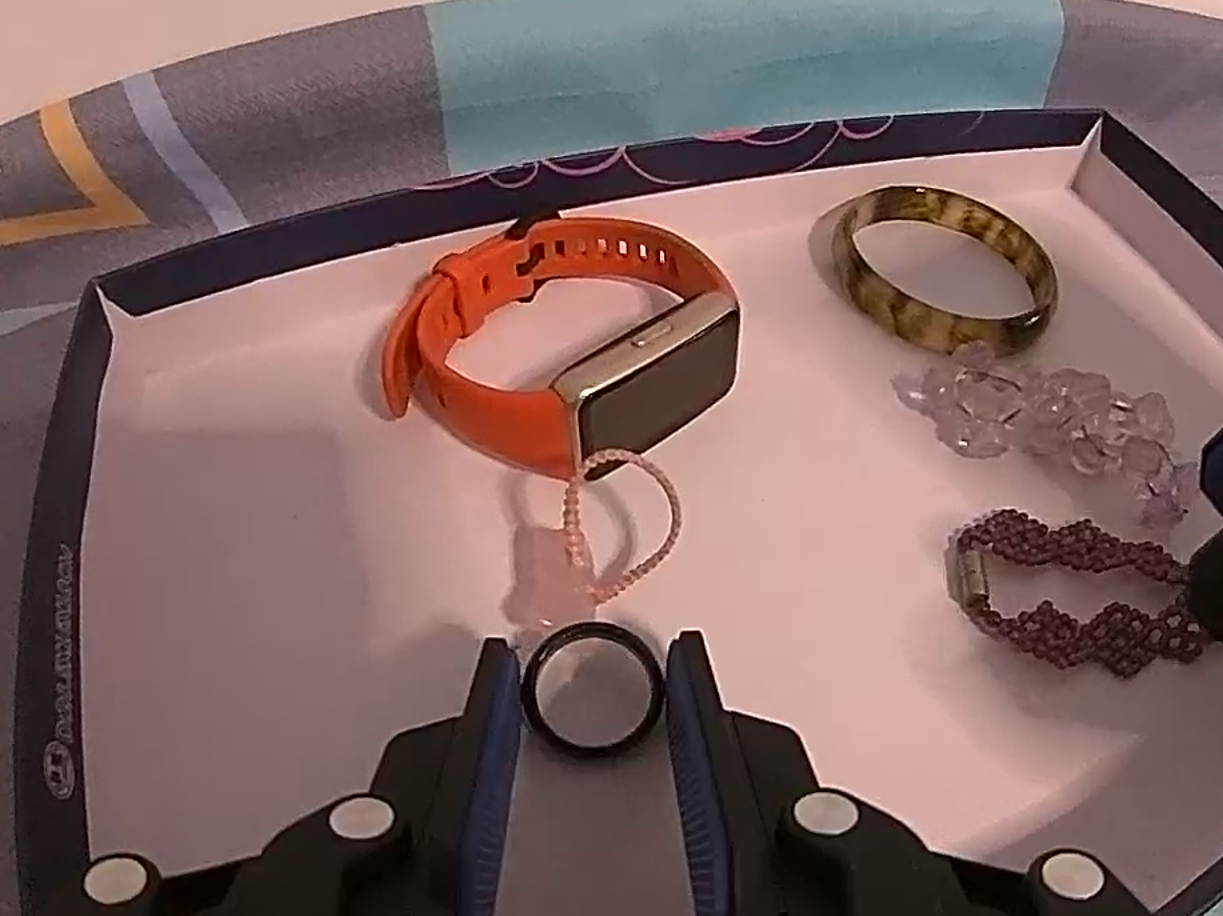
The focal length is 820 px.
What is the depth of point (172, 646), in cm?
13.4
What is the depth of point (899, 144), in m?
0.203
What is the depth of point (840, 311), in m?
0.190
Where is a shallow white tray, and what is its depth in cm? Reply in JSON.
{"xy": [296, 570], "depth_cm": 14.5}
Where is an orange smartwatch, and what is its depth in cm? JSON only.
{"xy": [636, 390], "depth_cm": 14.8}
